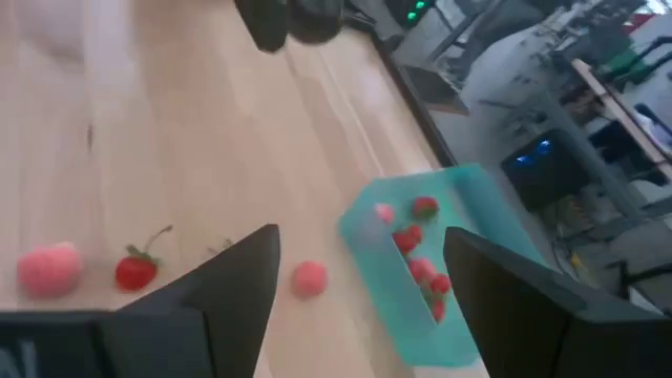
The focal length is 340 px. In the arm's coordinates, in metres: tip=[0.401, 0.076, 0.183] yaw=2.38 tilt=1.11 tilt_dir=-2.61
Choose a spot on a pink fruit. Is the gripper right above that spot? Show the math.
Pink fruit: pixel (49, 267)
Spot straight below the gripper: (215, 364)
Gap right in the image ≈ -0.116 m
Gap up in the image ≈ 0.036 m
Image right, in the arm's axes = (cos(yaw), sin(yaw)) = (cos(2.38), sin(2.38)) = (-0.724, 0.690)
Image up, in the arm's axes = (-sin(yaw), cos(yaw)) = (-0.690, -0.724)
Move = gap right × image right + gap up × image up = -0.116 × (-0.724, 0.690) + 0.036 × (-0.690, -0.724) = (0.059, -0.106) m
New position = tip + move = (0.401, 0.076) + (0.059, -0.106) = (0.460, -0.030) m
Length of the move = √(0.059² + (-0.106)²) = 0.121 m
Lined up (within 0.02 m)? 0.121 ≥ 0.02, so no
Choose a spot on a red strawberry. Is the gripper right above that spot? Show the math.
Red strawberry: pixel (425, 206)
Spot straight below the gripper: (215, 364)
Gap right in the image ≈ 0.222 m
Gap up in the image ≈ 0.208 m
Image right, in the arm's axes = (cos(yaw), sin(yaw)) = (cos(2.38), sin(2.38)) = (-0.724, 0.690)
Image up, in the arm's axes = (-sin(yaw), cos(yaw)) = (-0.690, -0.724)
Move = gap right × image right + gap up × image up = 0.222 × (-0.724, 0.690) + 0.208 × (-0.690, -0.724) = (-0.304, 0.003) m
New position = tip + move = (0.401, 0.076) + (-0.304, 0.003) = (0.097, 0.079) m
Length of the move = √((-0.304)² + 0.003²) = 0.304 m
Lined up (within 0.02 m)? 0.304 ≥ 0.02, so no
